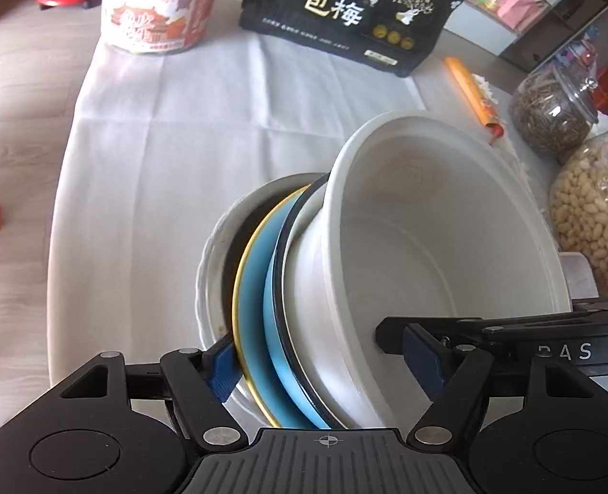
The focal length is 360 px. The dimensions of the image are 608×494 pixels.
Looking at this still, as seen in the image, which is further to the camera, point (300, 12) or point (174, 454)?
point (300, 12)

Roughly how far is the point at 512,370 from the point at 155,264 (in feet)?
0.735

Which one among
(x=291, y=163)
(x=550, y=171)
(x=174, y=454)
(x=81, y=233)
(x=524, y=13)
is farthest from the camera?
(x=524, y=13)

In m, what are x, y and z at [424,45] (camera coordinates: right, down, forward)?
(0.153, -0.262, 0.394)

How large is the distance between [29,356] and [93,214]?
46.3 centimetres

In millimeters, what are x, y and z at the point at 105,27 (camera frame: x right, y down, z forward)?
(-202, -217, 267)

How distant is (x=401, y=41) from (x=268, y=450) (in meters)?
0.463

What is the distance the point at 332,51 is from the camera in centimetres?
40.1

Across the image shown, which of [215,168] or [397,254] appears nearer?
[397,254]

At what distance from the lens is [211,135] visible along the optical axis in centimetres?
29.3

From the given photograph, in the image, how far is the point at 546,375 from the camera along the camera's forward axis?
0.072 metres

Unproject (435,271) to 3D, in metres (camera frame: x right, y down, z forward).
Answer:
(0.071, 0.013, 0.184)

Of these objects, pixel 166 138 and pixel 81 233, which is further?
pixel 166 138

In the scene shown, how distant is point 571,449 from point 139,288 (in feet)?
0.794

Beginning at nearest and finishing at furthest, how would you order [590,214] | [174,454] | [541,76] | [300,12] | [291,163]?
[174,454] < [291,163] < [300,12] < [590,214] < [541,76]

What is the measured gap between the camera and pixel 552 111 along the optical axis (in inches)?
19.07

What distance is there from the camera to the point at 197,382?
8.0 centimetres

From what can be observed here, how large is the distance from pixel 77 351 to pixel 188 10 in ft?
0.975

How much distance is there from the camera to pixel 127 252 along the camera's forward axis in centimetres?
23.0

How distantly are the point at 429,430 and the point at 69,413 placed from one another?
2.91 inches

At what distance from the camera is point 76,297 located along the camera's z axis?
0.667 ft

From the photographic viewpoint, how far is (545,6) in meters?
1.429

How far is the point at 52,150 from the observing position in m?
0.612
